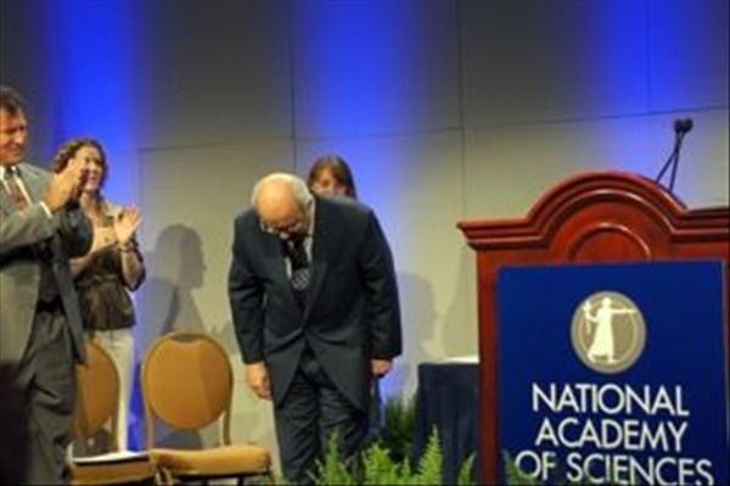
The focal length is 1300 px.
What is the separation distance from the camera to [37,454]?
3455mm

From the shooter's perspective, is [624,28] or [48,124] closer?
[624,28]

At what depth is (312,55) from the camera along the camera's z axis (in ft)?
21.1

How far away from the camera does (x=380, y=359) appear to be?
4219mm

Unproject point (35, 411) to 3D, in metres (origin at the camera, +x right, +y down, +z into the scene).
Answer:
(-0.88, 0.45, 3.49)

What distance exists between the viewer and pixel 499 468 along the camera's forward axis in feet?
8.81

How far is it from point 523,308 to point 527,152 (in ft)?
10.8

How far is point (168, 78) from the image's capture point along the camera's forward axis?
22.1 feet

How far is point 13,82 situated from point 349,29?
199cm

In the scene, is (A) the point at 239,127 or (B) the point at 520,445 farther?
(A) the point at 239,127

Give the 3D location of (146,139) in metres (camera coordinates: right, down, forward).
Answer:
(-1.14, -0.54, 6.79)

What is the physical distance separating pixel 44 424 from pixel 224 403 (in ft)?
7.16

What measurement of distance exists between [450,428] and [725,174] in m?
1.75

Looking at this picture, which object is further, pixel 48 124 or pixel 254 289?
pixel 48 124

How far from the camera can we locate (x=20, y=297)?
3.48 meters

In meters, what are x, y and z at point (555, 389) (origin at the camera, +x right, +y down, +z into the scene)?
(0.37, 0.29, 2.56)

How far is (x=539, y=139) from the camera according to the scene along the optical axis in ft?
19.1

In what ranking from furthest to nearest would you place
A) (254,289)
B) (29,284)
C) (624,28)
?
(624,28) → (254,289) → (29,284)

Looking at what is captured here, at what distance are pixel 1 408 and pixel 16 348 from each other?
0.16 m

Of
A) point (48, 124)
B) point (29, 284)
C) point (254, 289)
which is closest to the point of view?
point (29, 284)

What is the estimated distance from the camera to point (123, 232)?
5723 mm

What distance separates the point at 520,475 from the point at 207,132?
4.49 metres

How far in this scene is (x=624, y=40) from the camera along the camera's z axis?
563 cm
